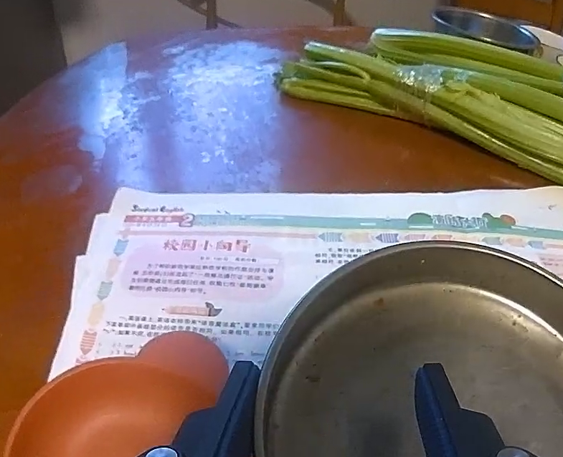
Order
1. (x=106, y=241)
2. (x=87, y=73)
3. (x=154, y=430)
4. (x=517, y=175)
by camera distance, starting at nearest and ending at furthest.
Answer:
(x=154, y=430) → (x=106, y=241) → (x=517, y=175) → (x=87, y=73)

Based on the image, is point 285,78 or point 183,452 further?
point 285,78

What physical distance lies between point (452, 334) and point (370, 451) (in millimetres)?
55

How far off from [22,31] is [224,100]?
2.783 feet

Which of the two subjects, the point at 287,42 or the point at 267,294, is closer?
the point at 267,294

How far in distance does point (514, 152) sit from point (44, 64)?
1.211 m

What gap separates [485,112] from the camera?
0.374m

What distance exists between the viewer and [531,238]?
31.1cm

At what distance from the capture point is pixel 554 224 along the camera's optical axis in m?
0.324

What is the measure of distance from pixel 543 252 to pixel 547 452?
0.222 metres

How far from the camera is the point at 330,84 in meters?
0.455

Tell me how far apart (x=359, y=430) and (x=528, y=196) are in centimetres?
31.0

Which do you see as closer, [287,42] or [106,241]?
[106,241]

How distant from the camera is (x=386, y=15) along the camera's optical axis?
1.293 m

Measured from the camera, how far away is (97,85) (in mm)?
513

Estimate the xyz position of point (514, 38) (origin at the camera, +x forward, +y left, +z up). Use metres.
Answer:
(0.549, -0.334, 0.292)

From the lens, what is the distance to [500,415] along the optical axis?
12.8 cm

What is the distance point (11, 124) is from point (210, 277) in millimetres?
365

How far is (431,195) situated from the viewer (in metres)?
0.346

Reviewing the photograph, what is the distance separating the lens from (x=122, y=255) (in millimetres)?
300

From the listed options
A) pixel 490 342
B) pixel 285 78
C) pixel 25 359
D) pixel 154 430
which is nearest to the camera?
pixel 490 342

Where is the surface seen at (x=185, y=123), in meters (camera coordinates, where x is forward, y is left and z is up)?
(0.432, 0.098, 0.106)

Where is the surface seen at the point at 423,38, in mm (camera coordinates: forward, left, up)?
(507, -172, 246)
